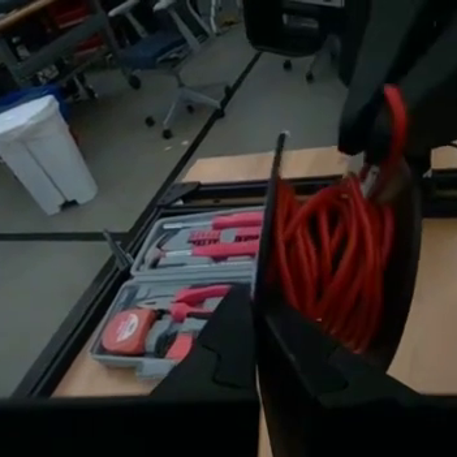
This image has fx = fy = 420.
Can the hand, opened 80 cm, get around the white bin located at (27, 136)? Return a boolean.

true

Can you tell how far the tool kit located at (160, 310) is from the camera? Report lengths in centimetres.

50.9 cm

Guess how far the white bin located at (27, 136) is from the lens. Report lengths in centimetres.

229.1 cm

